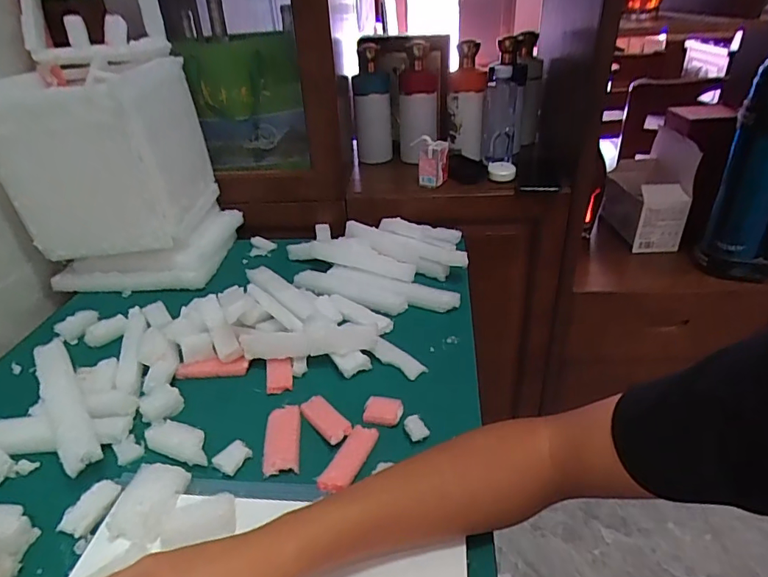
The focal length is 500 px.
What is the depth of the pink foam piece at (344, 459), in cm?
45.9
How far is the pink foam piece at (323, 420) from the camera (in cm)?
50.0
